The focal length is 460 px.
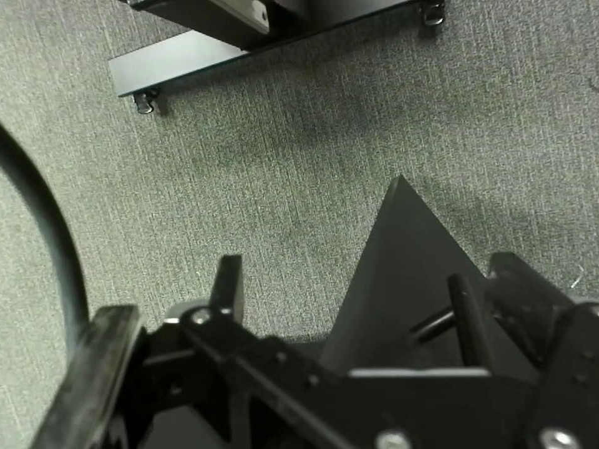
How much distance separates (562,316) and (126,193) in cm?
99.5

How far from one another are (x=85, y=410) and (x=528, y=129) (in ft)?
2.769

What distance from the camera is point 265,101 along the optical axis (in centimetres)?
88.8

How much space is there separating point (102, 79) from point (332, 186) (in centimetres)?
54.3

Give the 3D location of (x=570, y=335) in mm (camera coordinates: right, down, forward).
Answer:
(64, 26, 110)

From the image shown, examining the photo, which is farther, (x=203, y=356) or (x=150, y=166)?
(x=150, y=166)

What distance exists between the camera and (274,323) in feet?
3.244

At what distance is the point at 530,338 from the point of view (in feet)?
0.454

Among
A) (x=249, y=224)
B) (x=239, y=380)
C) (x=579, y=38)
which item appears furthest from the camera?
(x=249, y=224)

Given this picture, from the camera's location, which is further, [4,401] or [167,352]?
[4,401]

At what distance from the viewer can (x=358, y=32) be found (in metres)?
0.820

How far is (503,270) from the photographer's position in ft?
0.506

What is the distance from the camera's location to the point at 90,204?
3.398ft

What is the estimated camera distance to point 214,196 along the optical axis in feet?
3.143

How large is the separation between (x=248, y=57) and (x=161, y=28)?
195 mm

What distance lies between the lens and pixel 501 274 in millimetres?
155

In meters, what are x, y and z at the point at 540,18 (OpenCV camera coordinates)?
(0.387, -0.332, 0.749)
